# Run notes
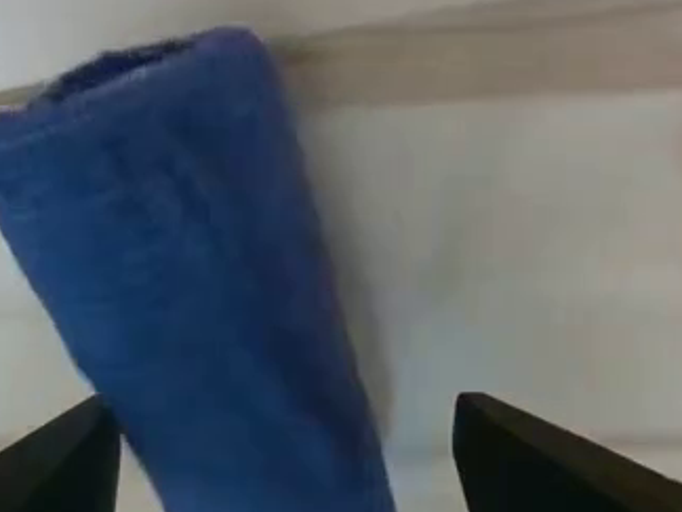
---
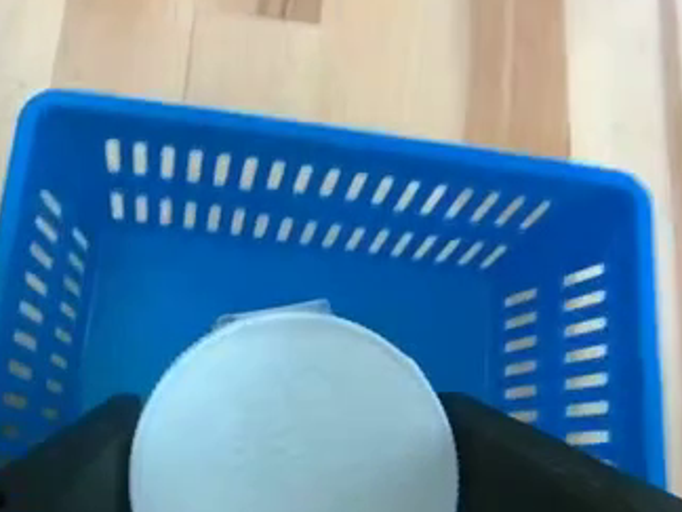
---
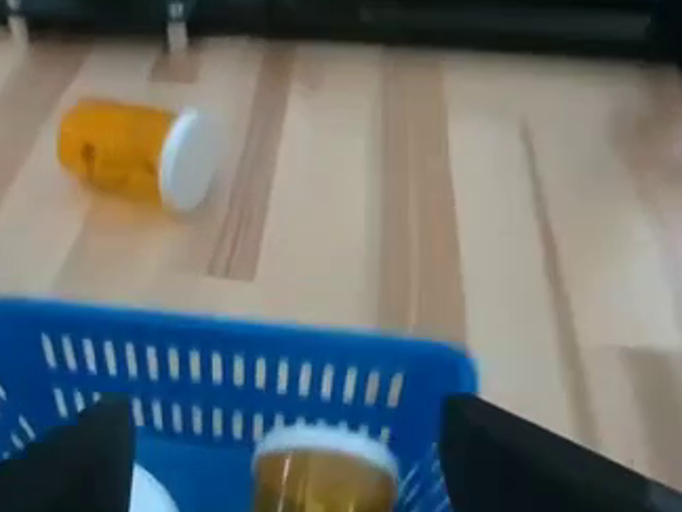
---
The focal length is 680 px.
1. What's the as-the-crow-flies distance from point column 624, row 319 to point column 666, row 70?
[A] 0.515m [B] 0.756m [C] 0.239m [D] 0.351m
[C]
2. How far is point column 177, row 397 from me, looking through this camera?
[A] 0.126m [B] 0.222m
[B]
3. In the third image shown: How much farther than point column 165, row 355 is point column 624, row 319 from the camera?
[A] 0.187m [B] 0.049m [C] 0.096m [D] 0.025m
[C]
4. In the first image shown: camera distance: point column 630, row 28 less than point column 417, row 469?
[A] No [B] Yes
[B]
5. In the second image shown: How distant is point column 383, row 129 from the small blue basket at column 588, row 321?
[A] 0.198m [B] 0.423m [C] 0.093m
[C]
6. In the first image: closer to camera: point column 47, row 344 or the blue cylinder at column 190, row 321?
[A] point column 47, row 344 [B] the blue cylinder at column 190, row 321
[B]
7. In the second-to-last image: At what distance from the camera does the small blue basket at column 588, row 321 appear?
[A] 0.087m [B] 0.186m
[B]
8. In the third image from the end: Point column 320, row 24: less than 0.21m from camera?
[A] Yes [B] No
[A]
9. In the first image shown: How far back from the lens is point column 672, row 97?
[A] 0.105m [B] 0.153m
[A]
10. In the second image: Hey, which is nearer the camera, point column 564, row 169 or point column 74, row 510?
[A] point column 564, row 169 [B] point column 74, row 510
[B]
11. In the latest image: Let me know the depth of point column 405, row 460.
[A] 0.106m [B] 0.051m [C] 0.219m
[C]
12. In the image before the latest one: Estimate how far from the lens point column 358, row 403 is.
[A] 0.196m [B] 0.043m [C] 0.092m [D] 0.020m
[C]
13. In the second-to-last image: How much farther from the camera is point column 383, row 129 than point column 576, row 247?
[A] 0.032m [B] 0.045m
[B]
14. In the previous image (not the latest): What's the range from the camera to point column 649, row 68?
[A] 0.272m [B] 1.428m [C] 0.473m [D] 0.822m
[A]
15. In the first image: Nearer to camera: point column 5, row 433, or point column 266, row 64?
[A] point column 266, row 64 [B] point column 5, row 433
[A]
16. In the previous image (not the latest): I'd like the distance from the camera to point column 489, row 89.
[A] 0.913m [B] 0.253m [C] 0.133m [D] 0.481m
[B]
